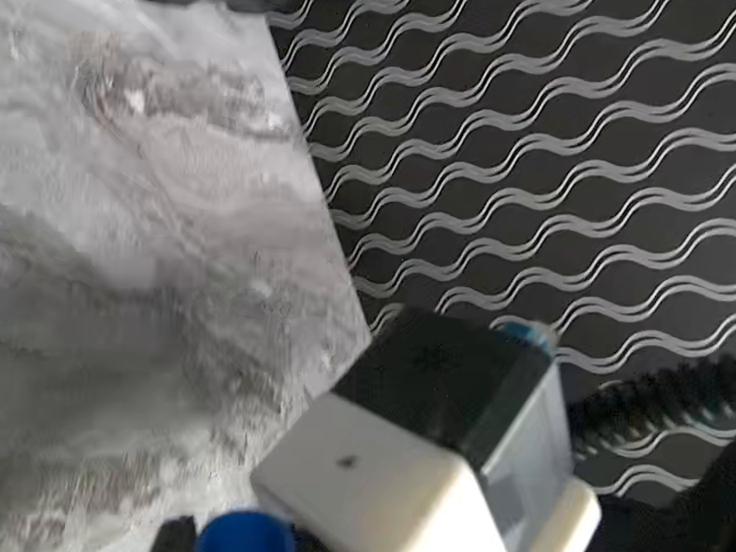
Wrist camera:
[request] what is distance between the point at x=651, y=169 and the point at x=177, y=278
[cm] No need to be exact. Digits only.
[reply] 47
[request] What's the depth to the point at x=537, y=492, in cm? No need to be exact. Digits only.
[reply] 11
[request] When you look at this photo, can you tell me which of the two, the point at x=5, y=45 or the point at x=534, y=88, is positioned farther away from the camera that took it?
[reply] point at x=534, y=88
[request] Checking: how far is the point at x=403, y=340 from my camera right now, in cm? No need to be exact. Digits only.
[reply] 11
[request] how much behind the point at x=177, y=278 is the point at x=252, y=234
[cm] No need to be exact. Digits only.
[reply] 11
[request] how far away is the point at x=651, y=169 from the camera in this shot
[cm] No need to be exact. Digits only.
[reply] 63
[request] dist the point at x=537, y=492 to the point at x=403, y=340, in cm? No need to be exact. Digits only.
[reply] 3
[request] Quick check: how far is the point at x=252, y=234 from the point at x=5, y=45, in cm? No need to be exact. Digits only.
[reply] 25
